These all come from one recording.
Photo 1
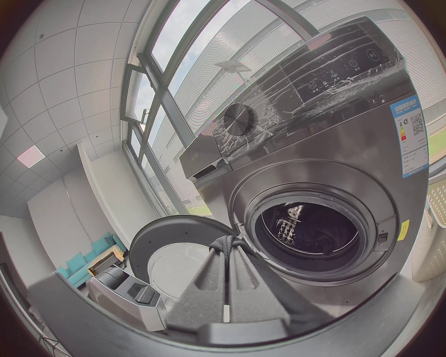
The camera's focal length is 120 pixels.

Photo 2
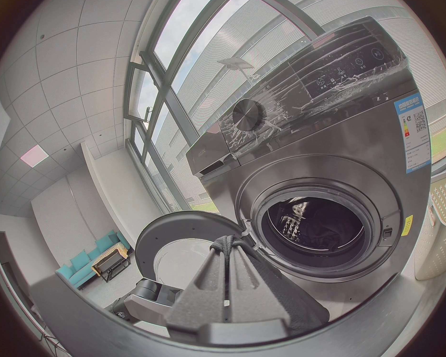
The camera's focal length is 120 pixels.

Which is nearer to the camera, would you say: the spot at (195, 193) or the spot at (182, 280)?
spot at (182, 280)
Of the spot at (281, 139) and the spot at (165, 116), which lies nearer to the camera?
spot at (281, 139)
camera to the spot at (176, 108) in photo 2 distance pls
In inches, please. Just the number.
52.8
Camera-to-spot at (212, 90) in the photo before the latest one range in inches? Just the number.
40.6
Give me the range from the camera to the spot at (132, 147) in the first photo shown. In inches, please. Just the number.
126.4
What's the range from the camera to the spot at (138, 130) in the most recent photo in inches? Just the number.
97.7
